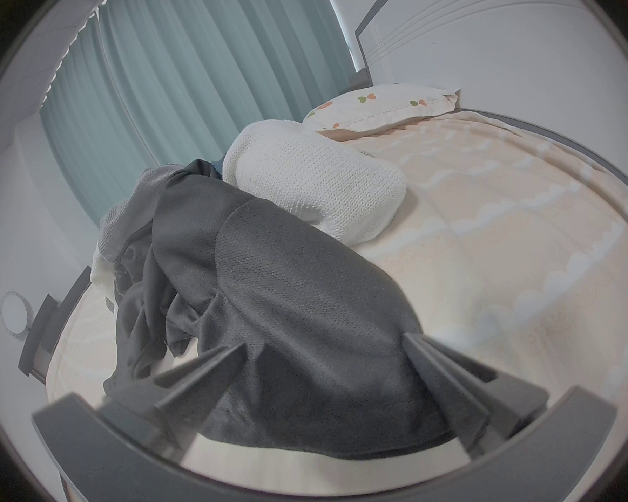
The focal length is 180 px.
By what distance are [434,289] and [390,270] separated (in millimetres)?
31

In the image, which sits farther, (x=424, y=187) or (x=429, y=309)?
(x=424, y=187)

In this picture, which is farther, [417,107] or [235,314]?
[417,107]

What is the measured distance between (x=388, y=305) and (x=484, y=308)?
5.5 centimetres

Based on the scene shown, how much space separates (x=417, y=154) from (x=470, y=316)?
0.806 feet

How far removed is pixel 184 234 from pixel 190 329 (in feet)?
0.245

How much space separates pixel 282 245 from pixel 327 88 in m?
1.451

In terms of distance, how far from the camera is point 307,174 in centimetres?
12.3

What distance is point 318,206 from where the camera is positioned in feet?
0.410

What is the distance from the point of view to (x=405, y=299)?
94mm

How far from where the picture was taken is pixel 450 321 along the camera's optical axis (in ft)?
0.252

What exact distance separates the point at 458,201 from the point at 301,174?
0.141m

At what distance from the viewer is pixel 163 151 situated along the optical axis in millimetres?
1145

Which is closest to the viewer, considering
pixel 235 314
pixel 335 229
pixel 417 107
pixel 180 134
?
pixel 235 314

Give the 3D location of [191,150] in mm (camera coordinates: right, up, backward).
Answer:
(-984, 805, -1180)

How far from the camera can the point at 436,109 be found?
12.51 inches

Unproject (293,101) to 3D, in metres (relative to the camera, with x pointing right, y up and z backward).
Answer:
(-0.150, 1.036, -1.035)

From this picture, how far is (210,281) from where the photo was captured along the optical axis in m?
0.120

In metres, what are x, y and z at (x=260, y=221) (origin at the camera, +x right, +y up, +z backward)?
(-0.032, 0.018, -0.106)

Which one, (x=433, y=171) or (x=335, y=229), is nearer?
(x=335, y=229)

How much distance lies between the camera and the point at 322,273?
0.305 feet

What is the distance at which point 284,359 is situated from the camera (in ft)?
0.290

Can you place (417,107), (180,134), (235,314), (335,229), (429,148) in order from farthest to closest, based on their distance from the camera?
(180,134)
(417,107)
(429,148)
(335,229)
(235,314)
